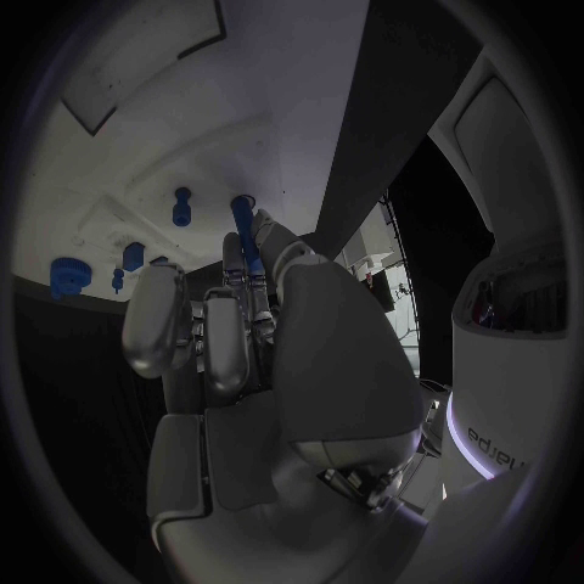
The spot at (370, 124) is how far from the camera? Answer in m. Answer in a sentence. In camera coordinates, the spot at (370, 124) has a depth of 0.089 m.
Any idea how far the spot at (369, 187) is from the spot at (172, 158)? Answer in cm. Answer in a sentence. The Euclidean distance from the spot at (369, 187) to the spot at (172, 158) measures 19.4 cm.
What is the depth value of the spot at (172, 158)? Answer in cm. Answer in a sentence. The camera is separated from the spot at (172, 158) by 7.1 cm.
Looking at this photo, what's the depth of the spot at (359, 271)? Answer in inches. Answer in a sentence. The estimated depth of the spot at (359, 271) from the camera is 66.2 in.
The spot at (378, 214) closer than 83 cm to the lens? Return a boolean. False
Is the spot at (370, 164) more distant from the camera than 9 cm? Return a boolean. True
